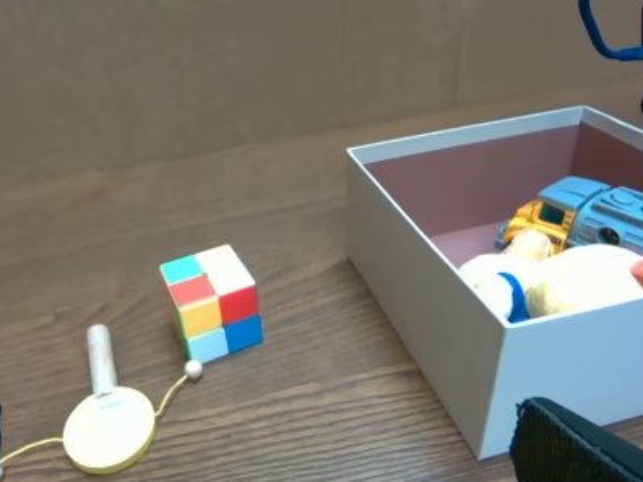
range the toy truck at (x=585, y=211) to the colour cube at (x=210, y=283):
23.5 cm.
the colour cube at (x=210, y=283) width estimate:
5.0 cm.
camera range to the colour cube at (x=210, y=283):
32.4 cm.
